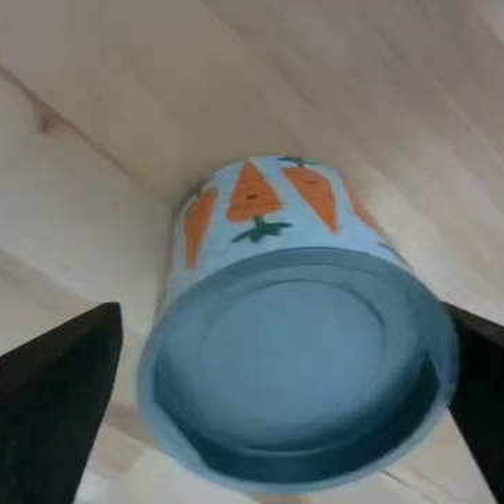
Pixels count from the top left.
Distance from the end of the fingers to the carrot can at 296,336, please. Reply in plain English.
Right now, the carrot can at 296,336 is 1.1 cm from the gripper tips.

